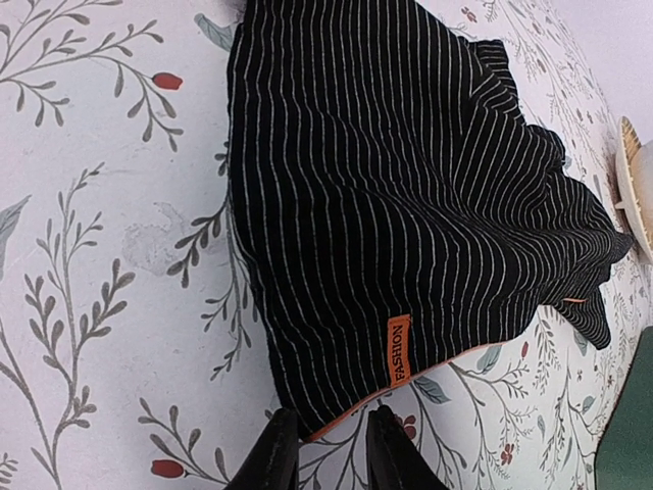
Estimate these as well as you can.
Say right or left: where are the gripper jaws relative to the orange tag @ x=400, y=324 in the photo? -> left
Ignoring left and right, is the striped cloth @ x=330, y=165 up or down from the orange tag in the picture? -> up
